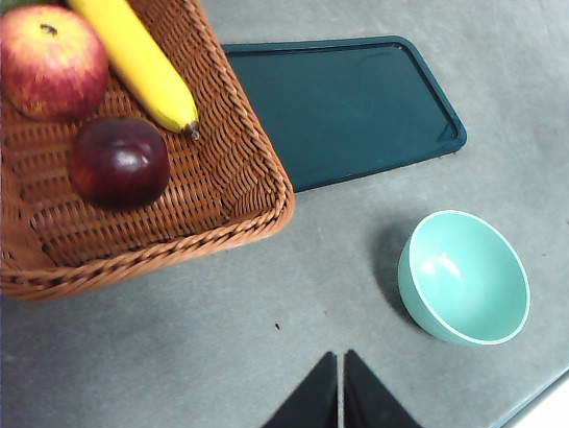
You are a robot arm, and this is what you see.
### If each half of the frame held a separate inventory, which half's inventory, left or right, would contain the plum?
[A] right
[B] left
[B] left

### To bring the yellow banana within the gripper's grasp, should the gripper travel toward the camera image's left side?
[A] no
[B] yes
[B] yes

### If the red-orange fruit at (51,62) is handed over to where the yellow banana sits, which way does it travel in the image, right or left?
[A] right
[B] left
[A] right

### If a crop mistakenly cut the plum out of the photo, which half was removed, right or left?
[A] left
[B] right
[A] left

